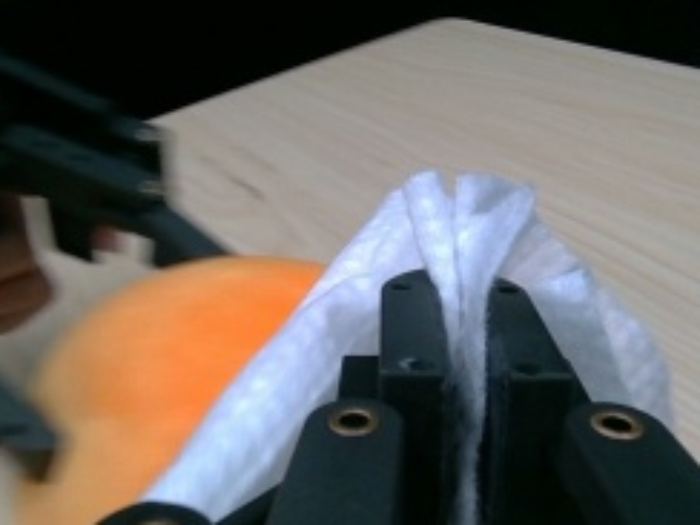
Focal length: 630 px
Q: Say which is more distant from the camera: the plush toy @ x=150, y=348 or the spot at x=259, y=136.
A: The spot at x=259, y=136.
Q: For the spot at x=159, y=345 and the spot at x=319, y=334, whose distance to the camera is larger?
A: The spot at x=159, y=345.
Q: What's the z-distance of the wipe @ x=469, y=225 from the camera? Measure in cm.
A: 10.9 cm.
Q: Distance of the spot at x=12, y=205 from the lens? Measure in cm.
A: 21.1 cm.
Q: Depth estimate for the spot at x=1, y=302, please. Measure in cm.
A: 21.4 cm.
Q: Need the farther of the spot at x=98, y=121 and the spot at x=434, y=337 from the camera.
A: The spot at x=98, y=121.
